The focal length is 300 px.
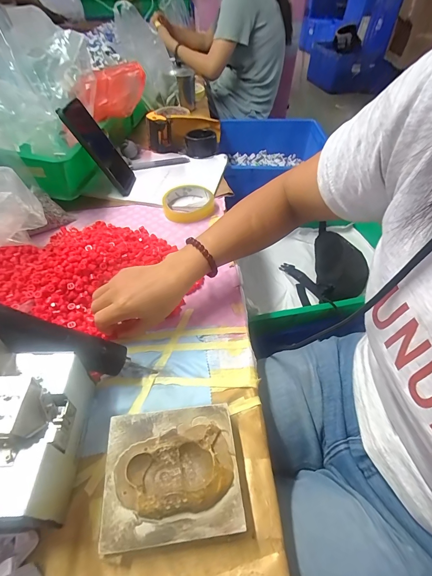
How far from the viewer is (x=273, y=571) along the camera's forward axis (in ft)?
0.799

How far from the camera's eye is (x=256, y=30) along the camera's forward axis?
134.8 cm

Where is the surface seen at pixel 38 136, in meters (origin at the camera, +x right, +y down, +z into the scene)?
(-0.346, -0.296, 0.593)

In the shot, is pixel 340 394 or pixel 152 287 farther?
pixel 340 394

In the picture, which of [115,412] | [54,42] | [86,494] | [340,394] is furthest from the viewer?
[54,42]

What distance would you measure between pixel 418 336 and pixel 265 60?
162.9cm

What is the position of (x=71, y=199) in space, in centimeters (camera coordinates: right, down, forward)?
(-26.9, -16.5, 56.6)

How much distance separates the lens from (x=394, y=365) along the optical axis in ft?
0.768

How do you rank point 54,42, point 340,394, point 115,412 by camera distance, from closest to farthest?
point 115,412
point 340,394
point 54,42

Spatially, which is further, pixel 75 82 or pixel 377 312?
pixel 75 82

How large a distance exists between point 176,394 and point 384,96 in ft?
1.115

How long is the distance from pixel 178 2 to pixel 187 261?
240.2cm

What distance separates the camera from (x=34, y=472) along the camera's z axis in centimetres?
22.3

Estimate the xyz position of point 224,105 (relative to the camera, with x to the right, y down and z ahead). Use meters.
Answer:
(0.039, -0.882, 1.472)

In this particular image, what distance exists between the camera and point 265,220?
15.16 inches

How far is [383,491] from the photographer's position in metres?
0.310

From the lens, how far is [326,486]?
0.349 m

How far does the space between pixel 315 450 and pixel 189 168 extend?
62.2 centimetres

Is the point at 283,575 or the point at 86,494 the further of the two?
the point at 86,494

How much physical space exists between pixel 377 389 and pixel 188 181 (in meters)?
0.611

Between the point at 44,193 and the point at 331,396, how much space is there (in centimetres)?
56.1

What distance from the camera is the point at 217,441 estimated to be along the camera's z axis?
11.23 inches

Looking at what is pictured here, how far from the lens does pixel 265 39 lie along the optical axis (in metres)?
1.382
